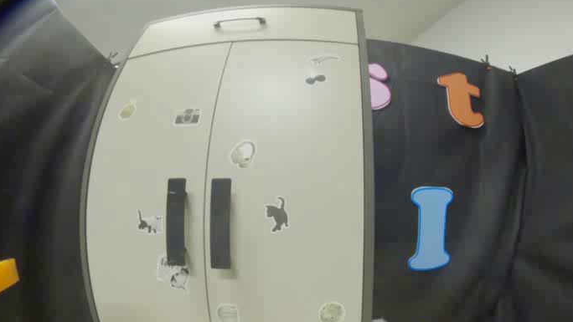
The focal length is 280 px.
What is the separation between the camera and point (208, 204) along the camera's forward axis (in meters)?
0.42

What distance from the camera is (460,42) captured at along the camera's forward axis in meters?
1.28

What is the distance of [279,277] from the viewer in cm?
38.8

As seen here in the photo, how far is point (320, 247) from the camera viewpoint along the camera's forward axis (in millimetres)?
397

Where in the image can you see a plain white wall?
(532, 11)

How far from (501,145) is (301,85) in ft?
2.70

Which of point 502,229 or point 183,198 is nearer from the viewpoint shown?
point 183,198

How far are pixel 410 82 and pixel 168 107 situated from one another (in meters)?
0.83

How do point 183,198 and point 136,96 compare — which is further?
point 136,96

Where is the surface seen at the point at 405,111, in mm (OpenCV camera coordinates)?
(413, -221, 890)

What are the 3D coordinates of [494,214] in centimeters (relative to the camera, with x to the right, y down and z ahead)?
(74.5, 17.8, 73.8)

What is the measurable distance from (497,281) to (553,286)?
0.25 meters

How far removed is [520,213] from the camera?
0.68m

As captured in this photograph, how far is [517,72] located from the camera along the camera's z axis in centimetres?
80.8

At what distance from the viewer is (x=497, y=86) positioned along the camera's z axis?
2.684ft

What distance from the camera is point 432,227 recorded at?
79.0 cm

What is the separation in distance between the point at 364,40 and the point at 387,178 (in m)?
0.52

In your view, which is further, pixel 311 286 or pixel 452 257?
pixel 452 257
